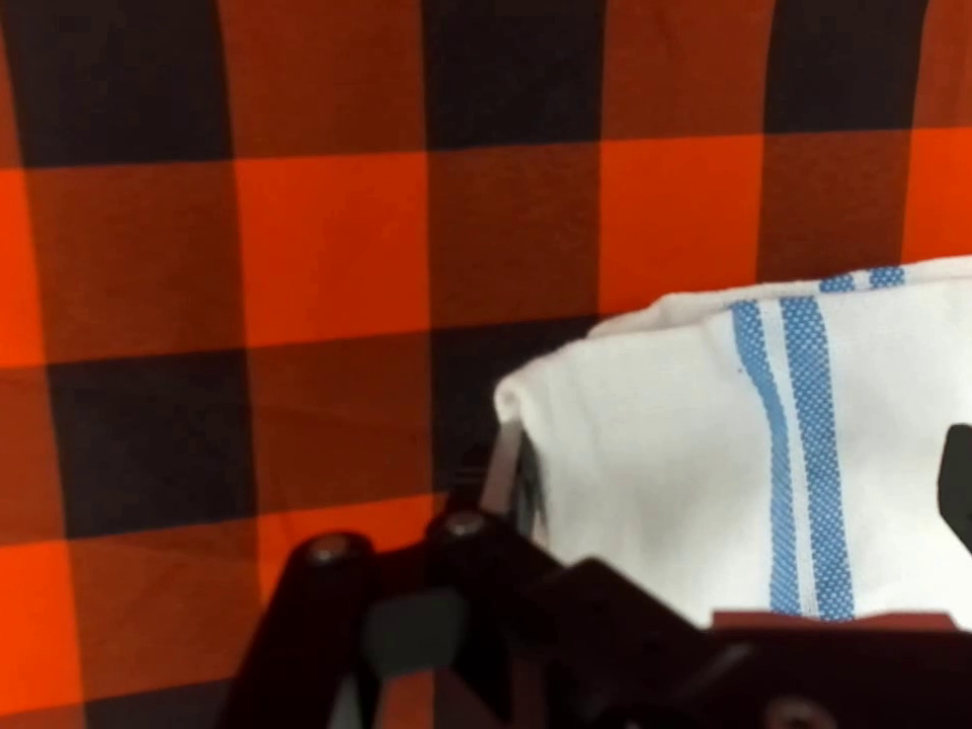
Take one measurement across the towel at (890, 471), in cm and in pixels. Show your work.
Actual size: about 9.3 cm
Edge pixels: (862, 273), (910, 610)
Size in the image = sqrt((910 - 862)^2 + (610 - 273)^2) = 340 px
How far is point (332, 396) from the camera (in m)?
0.172
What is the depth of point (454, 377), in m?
0.176
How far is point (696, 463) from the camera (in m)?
0.181
